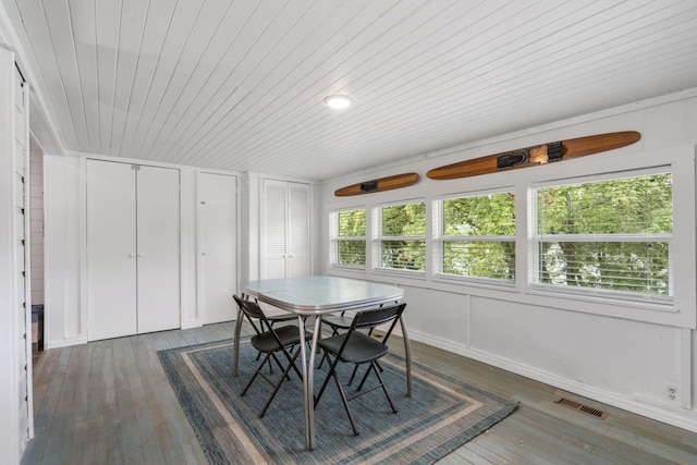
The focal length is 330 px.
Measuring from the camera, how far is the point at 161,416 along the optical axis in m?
2.37

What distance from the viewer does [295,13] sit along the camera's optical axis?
4.88 ft

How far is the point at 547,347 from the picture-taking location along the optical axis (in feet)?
9.64

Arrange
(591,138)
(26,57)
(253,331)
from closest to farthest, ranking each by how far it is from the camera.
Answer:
(26,57)
(591,138)
(253,331)

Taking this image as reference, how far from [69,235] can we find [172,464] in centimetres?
336

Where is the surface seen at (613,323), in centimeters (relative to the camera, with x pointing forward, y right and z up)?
(258, 208, -72)

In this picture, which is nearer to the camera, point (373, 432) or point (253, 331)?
point (373, 432)

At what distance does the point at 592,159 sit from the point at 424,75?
168 cm

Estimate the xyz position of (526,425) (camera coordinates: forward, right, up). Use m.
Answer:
(2.27, 1.23, -1.33)

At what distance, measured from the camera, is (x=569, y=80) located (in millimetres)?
2117

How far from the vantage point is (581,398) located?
2.66 m

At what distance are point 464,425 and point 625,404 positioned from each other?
51.6 inches

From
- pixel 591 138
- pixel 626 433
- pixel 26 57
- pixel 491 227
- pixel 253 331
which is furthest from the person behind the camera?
pixel 253 331

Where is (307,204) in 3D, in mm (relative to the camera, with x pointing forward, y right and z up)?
(5836, -725, 503)

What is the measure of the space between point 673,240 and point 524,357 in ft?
4.94

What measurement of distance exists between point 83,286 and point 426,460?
4276 millimetres

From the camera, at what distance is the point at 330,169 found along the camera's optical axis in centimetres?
494

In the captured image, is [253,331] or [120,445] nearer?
[120,445]

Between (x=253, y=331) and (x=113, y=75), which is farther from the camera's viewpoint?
(x=253, y=331)

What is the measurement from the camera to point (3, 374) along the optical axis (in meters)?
1.59

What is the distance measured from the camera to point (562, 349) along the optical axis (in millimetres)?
2842

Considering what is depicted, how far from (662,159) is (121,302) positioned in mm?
5693

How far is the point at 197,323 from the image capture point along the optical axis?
4.74 m
